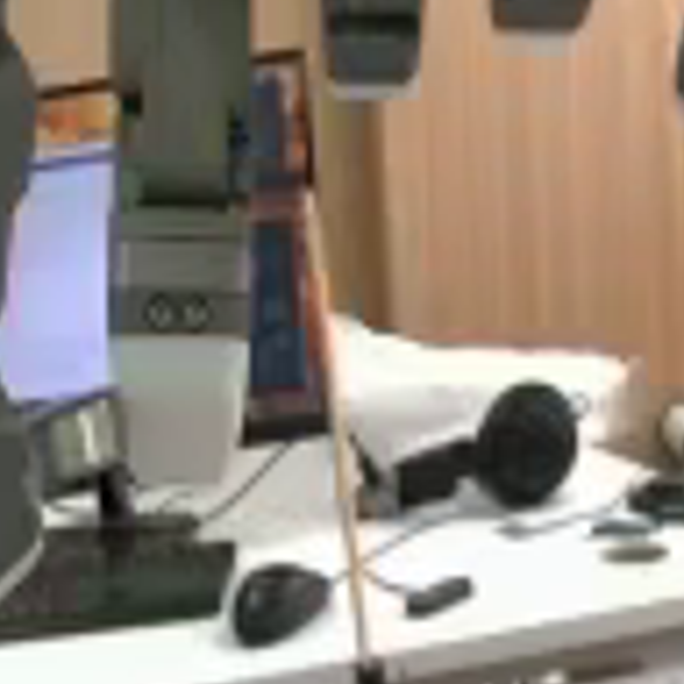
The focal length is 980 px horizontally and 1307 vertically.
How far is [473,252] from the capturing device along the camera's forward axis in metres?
2.580

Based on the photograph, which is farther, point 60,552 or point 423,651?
point 60,552

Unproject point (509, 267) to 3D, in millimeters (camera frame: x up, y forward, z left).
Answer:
(147, 2597, -440)

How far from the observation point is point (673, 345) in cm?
270.2

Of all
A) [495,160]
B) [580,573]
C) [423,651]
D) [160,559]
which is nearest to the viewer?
[423,651]

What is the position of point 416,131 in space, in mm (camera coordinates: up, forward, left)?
(410, 2559, -192)

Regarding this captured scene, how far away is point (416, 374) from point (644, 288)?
5.656ft

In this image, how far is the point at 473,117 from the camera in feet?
8.468

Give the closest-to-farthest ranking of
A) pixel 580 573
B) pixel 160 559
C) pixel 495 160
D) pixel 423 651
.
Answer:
pixel 423 651 < pixel 580 573 < pixel 160 559 < pixel 495 160

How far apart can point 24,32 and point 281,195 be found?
5.988ft

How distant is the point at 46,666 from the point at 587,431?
680 millimetres

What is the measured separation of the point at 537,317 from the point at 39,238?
1.775 m

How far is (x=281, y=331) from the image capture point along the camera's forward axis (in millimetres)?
1043

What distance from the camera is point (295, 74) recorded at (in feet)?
3.493

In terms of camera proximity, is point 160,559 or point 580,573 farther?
point 160,559

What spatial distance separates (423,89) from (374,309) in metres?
0.465

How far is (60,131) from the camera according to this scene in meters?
1.063

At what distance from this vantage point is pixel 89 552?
3.317 ft

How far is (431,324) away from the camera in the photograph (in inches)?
100.81

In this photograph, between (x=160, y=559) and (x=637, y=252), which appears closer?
(x=160, y=559)

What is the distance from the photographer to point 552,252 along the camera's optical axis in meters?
2.620

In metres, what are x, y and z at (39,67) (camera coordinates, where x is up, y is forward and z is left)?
(0.557, 2.626, 0.818)

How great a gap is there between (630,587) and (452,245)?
5.990ft
